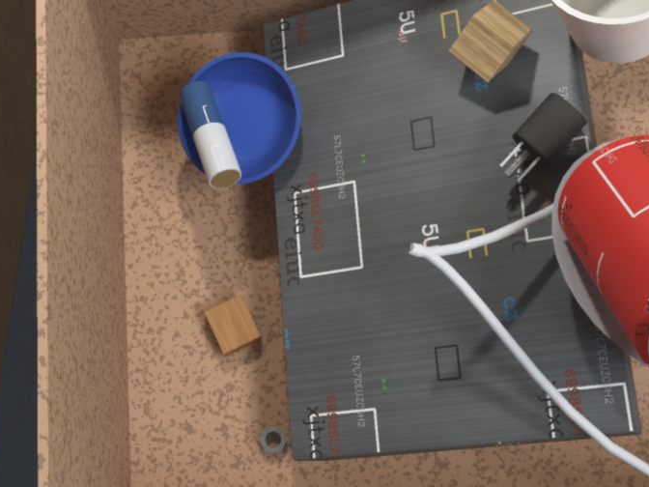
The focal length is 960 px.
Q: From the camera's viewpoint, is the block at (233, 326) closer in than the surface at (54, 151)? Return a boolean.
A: false
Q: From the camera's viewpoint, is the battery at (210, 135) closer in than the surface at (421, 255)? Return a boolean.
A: false
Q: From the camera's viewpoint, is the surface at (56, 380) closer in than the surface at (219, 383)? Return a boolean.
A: true
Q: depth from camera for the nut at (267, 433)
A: 62.7 cm
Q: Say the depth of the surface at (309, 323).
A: 59.5 cm
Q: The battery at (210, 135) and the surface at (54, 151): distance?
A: 13.8 cm
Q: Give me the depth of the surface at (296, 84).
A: 63.3 cm
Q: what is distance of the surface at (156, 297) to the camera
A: 65.6 cm
